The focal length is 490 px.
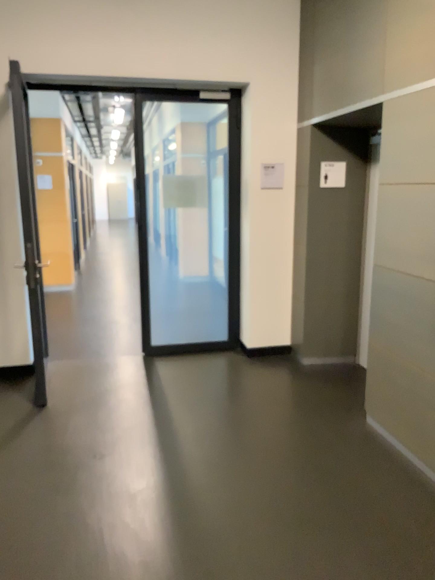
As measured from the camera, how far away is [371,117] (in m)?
3.64

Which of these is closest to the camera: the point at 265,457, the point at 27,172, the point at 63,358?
the point at 265,457

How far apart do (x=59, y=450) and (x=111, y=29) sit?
3.15 m

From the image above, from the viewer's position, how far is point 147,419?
3.39 metres

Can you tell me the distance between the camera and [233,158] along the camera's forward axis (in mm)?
4438

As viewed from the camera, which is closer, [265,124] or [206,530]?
[206,530]

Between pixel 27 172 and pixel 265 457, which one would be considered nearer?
pixel 265 457

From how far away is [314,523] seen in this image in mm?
2346

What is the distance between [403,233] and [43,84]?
2972 mm

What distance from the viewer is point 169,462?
2.87 meters

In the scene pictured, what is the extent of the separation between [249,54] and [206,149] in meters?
0.87

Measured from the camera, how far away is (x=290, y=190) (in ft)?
14.4

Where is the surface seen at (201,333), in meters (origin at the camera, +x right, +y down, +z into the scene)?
(-0.15, 0.49, 4.86)

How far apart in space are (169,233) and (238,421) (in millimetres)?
1964

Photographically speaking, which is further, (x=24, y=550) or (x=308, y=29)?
(x=308, y=29)

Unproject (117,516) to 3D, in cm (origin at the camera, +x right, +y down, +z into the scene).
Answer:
(-48, 114, 240)

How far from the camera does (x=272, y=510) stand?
2.44m

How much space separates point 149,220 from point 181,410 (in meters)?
1.90

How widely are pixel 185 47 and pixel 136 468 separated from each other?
3241 millimetres

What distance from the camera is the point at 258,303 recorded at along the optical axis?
4559 millimetres

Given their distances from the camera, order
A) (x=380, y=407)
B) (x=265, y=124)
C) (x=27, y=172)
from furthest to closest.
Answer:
(x=265, y=124) > (x=27, y=172) > (x=380, y=407)

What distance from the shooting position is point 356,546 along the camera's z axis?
7.21ft

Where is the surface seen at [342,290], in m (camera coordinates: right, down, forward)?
(1.11, 0.06, 4.31)
